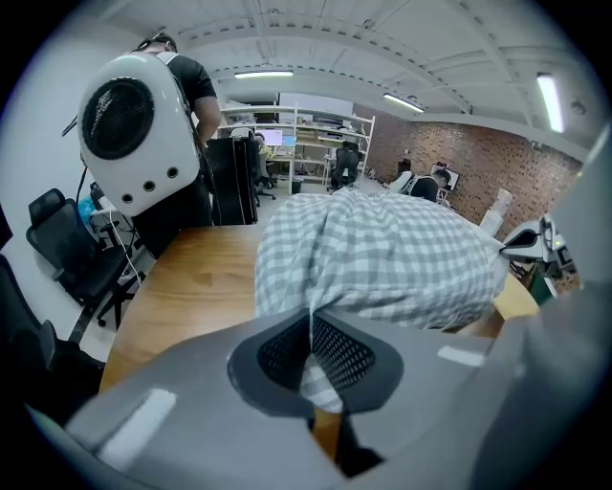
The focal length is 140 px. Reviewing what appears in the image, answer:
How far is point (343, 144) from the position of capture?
8.178ft

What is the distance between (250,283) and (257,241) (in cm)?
14.9

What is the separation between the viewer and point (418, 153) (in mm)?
3487

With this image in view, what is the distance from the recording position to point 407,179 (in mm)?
1367

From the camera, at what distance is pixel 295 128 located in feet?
9.315

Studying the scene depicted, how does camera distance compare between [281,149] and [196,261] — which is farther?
[281,149]

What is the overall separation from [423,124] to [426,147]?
0.844 metres

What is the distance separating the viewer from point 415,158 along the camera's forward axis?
142.69 inches

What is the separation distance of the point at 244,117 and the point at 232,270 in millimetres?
4642

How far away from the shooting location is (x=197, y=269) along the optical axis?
10.94 inches

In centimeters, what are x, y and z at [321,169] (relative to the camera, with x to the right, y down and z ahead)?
(31.7, -178.2, 353.6)

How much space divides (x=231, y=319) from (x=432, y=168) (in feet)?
15.580

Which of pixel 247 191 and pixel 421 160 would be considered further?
pixel 421 160

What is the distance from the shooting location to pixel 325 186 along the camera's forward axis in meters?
3.530

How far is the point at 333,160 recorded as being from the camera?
9.852ft

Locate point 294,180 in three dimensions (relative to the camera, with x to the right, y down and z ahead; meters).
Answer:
(-0.305, -1.153, 2.741)
